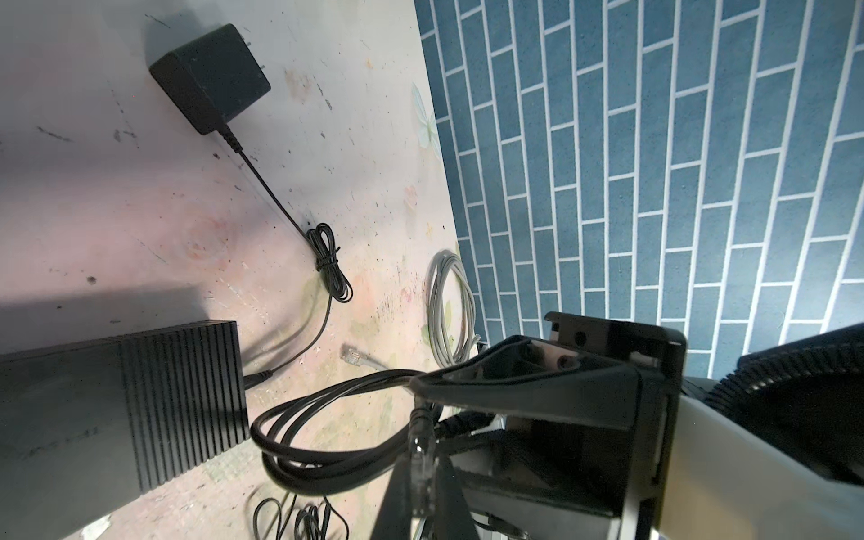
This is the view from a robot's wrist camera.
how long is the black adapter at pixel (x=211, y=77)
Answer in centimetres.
5.3
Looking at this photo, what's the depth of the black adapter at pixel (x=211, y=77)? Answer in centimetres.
16.6
